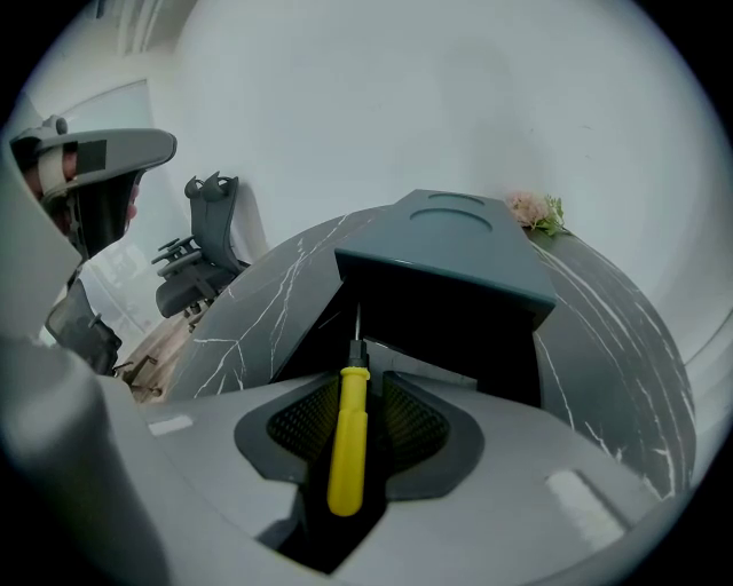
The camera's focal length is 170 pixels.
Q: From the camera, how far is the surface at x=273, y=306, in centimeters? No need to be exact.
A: Roughly 18 cm
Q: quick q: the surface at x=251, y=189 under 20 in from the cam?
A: No
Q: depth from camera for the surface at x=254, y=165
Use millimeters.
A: Roughly 689 mm
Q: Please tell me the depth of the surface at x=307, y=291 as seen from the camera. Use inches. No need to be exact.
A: Roughly 8 in
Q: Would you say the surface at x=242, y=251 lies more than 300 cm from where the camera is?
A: No
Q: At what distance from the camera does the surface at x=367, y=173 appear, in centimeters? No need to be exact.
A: Roughly 51 cm
